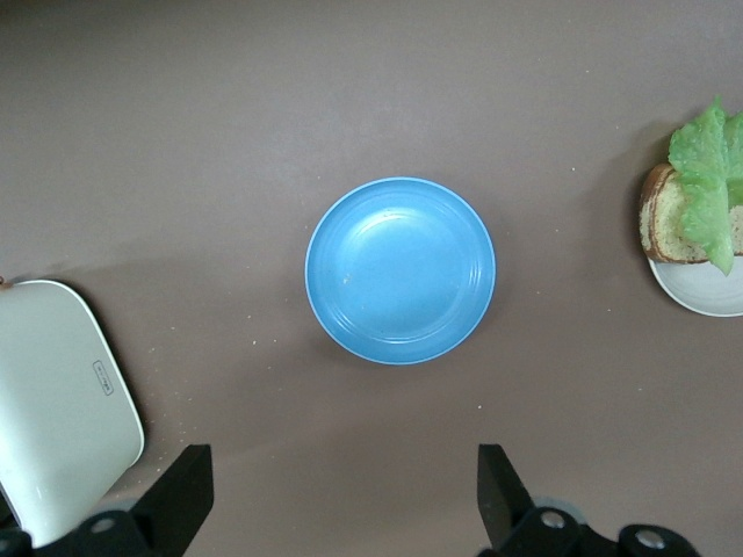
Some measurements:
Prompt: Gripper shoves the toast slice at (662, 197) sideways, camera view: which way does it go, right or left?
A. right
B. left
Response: A. right

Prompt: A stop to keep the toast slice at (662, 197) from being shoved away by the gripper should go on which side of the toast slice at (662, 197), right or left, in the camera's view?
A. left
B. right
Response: B. right

